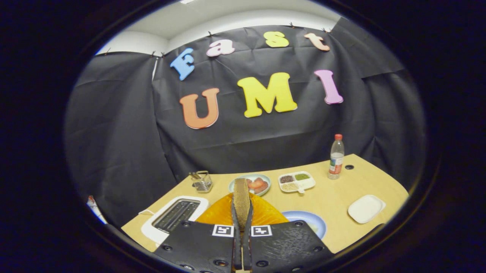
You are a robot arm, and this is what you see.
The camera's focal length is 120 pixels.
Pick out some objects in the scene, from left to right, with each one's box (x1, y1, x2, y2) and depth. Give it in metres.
1. blue letter: [170, 48, 194, 81], 0.755 m
2. orange letter: [180, 88, 219, 129], 0.842 m
3. metal wire basket: [191, 171, 213, 193], 0.536 m
4. plate of meat: [229, 174, 271, 196], 0.528 m
5. yellow letter: [237, 72, 297, 118], 0.737 m
6. white divided dish: [278, 171, 316, 193], 0.453 m
7. pink letter: [314, 70, 344, 104], 0.653 m
8. plastic bottle: [328, 134, 344, 179], 0.401 m

